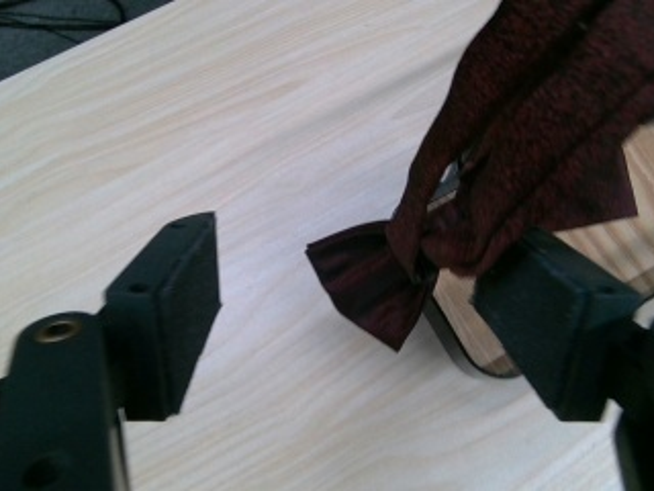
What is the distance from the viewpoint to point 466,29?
303 mm

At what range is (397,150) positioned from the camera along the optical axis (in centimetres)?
27.3

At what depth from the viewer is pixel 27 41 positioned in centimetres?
108.5

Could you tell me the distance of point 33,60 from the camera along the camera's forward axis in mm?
1068

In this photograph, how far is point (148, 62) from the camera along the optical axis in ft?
0.999

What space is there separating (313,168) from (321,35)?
0.343 ft

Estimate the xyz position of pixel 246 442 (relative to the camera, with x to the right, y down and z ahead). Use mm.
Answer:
(-41, 100, 222)

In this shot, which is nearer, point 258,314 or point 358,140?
point 258,314

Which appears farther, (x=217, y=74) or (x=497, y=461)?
(x=217, y=74)

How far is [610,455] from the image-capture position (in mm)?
214

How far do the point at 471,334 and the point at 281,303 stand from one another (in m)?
0.102

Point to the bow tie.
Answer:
[509, 144]

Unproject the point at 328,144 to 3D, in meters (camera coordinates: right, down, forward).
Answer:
(0.000, -0.063, 0.277)

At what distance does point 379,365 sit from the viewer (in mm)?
232

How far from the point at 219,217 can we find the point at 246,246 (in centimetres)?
2.5

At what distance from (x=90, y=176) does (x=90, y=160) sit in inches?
0.48

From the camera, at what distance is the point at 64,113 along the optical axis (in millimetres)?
293

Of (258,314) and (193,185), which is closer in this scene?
(258,314)
